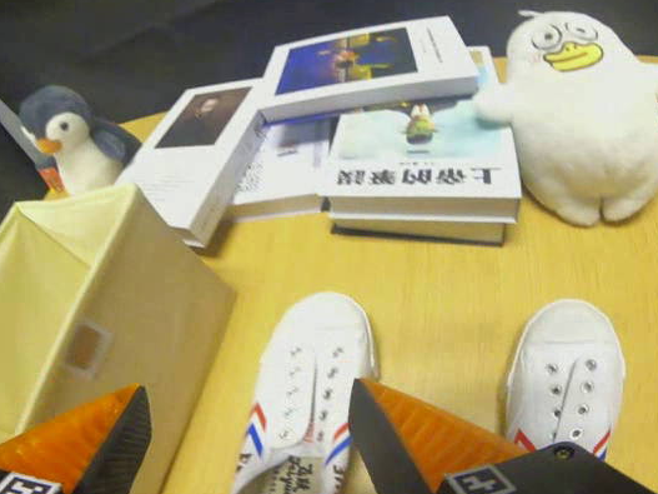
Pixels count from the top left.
Prompt: How far does the penguin plush at (73, 139) lie from the point of view of this shot in cm? No need to be exact.
Response: 46 centimeters

Prompt: For this image, is the white duck plush at (583, 113) less than 16 centimeters away from the camera? Yes or no?
Response: no

Prompt: what is distance of point (155, 492) to the camera
Measure in cm. No need to be exact.
Response: 29 centimeters

Prompt: Which of point (535, 253) and point (292, 402) is at the front, depth-wise?
Response: point (292, 402)

Prompt: What's the range from the camera to point (445, 395) in cm? No need to be exact.
Response: 30 centimeters

Prompt: depth from camera for point (219, 165)
Measure in cm. No need to be exact.
Response: 44 centimeters

Prompt: Give me the range from the camera to point (275, 120). Measure in cm. No need to be exact.
Response: 44 centimeters

